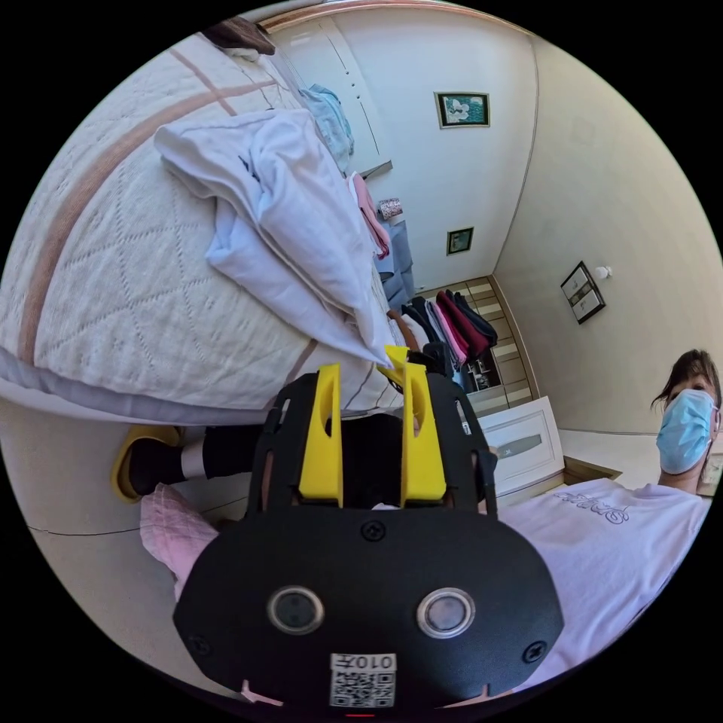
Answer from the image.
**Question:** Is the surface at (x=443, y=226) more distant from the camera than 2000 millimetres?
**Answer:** yes

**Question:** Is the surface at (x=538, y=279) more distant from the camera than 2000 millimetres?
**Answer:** yes

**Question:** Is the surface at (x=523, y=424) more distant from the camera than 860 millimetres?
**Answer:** yes

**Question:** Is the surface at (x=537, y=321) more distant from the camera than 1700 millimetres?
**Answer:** yes

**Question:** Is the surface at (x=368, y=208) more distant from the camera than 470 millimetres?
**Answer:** yes

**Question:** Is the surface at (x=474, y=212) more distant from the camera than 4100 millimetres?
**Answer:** no

